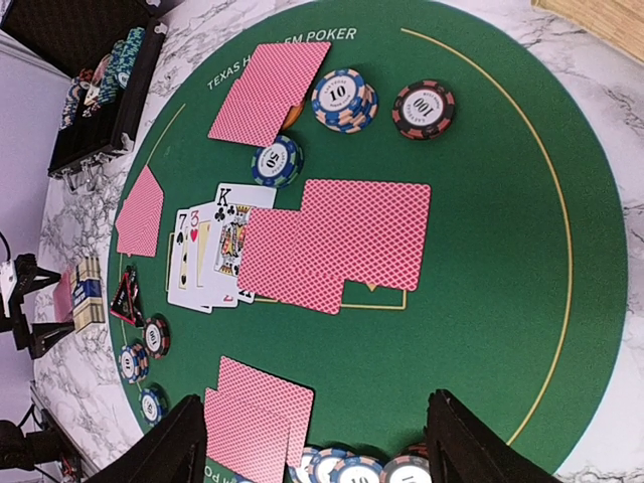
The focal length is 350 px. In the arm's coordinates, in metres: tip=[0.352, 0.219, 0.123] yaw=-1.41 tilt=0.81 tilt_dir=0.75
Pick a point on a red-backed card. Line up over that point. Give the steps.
Red-backed card: at (247, 437)
Going straight down, the gripper lands at: (412, 359)
Offset right in the image ≈ -0.126 m
Offset up in the image ≈ -0.072 m
Image right, in the arm's axes = (cos(yaw), sin(yaw)) = (cos(-1.41), sin(-1.41)) = (0.160, -0.987)
Image up, in the arm's axes = (-sin(yaw), cos(yaw)) = (0.987, 0.160)
Move = offset right × image right + offset up × image up = -0.126 × (0.160, -0.987) + (-0.072) × (0.987, 0.160) = (-0.091, 0.113) m
Target = tip + move = (0.352, 0.219) + (-0.091, 0.113) = (0.261, 0.332) m
Distance to move = √((-0.091)² + 0.113²) = 0.145 m
Lined up already (within 0.02 m)? 0.145 ≥ 0.02, so no
